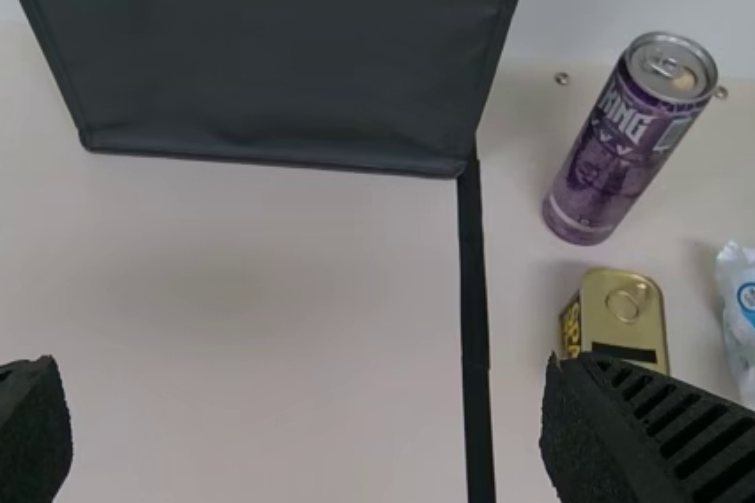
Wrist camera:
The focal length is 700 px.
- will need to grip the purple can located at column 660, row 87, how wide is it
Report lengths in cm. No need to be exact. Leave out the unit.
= 5
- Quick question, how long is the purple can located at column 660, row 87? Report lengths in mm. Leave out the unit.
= 155
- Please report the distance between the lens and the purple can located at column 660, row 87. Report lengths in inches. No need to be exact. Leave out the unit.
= 15
